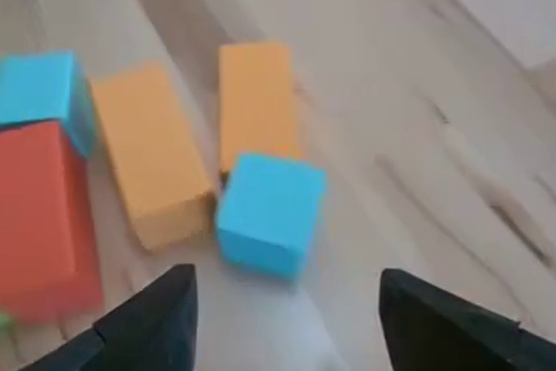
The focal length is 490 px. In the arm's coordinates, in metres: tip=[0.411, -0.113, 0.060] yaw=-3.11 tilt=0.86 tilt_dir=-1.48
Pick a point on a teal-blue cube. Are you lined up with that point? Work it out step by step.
Teal-blue cube: at (270, 212)
Where the gripper would land if lowered straight down: (291, 348)
Offset right in the picture: about -0.006 m
Offset up in the picture: about 0.034 m
Picture right, in the arm's axes = (cos(yaw), sin(yaw)) = (cos(-3.11), sin(-3.11)) = (-1.000, -0.032)
Picture up, in the arm's axes = (-sin(yaw), cos(yaw)) = (0.032, -1.000)
Move = offset right * picture right + offset up * picture up = -0.006 * (-1.000, -0.032) + 0.034 * (0.032, -1.000) = (0.007, -0.034) m
New position = tip + move = (0.411, -0.113) + (0.007, -0.034) = (0.418, -0.147) m
Length of the move = sqrt(0.007^2 + (-0.034)^2) = 0.035 m
Lined up (within 0.02 m)? 0.035 >= 0.02, so no
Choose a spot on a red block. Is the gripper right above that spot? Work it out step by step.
Red block: at (35, 215)
Where the gripper would land if lowered straight down: (291, 348)
Offset right in the picture: about -0.080 m
Offset up in the picture: about 0.035 m
Picture right, in the arm's axes = (cos(yaw), sin(yaw)) = (cos(-3.11), sin(-3.11)) = (-1.000, -0.032)
Picture up, in the arm's axes = (-sin(yaw), cos(yaw)) = (0.032, -1.000)
Move = offset right * picture right + offset up * picture up = -0.080 * (-1.000, -0.032) + 0.035 * (0.032, -1.000) = (0.081, -0.032) m
New position = tip + move = (0.411, -0.113) + (0.081, -0.032) = (0.492, -0.145) m
Length of the move = sqrt(0.081^2 + (-0.032)^2) = 0.087 m
Lined up (within 0.02 m)? 0.087 >= 0.02, so no
